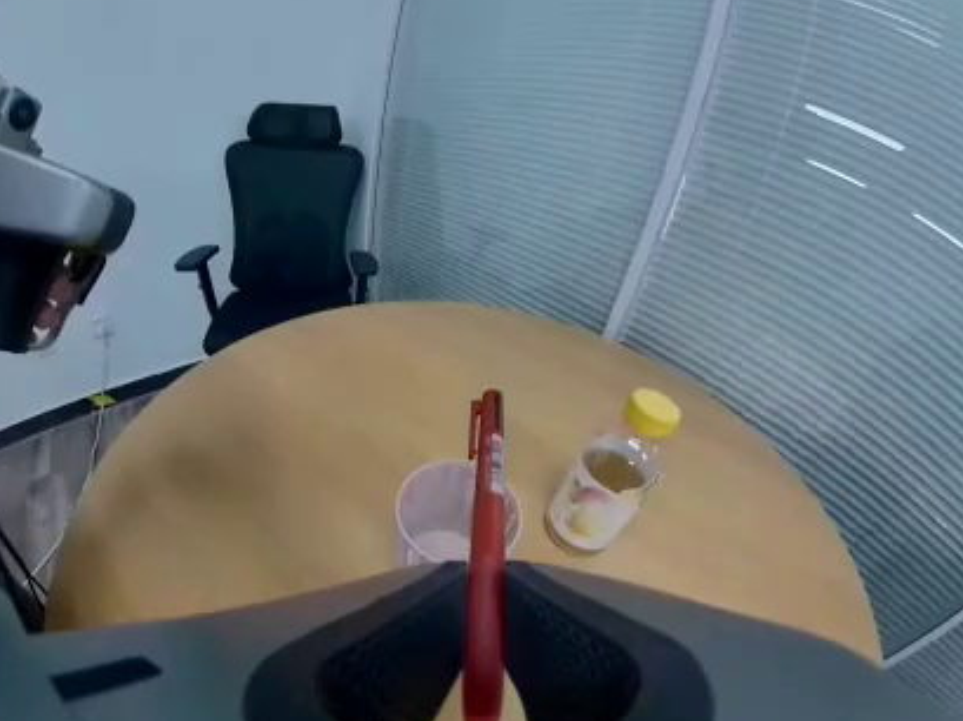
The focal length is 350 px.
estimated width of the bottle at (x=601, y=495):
56 millimetres
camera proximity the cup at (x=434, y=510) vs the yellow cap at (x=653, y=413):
the yellow cap
